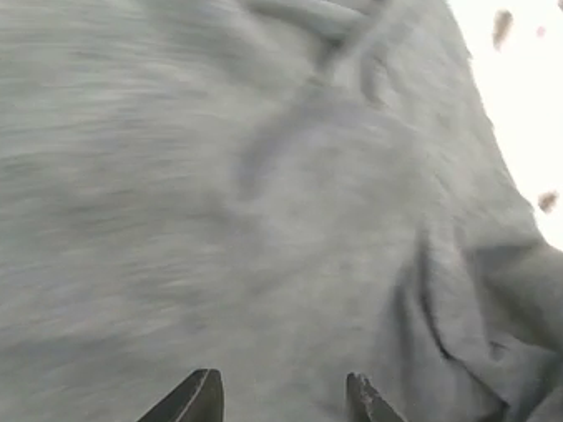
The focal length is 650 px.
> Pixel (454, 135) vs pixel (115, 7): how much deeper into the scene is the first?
83 mm
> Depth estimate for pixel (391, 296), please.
261 mm
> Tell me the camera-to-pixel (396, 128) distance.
250 mm
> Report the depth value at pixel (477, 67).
317 mm
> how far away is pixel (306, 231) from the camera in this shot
236 mm
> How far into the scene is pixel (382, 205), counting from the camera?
249 mm
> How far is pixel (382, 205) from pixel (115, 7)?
115 mm
